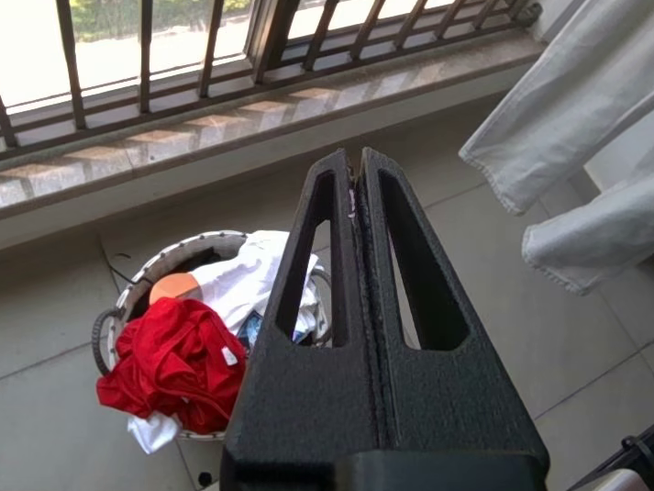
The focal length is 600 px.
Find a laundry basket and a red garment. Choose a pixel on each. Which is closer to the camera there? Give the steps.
Laundry basket: at (216, 243), depth ~ 115.8 cm
Red garment: at (175, 376), depth ~ 92.8 cm
Compare the depths: 92.8 < 115.8
Closer to the camera: red garment
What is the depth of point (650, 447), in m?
0.53
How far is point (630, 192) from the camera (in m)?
0.95
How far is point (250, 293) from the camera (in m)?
1.10
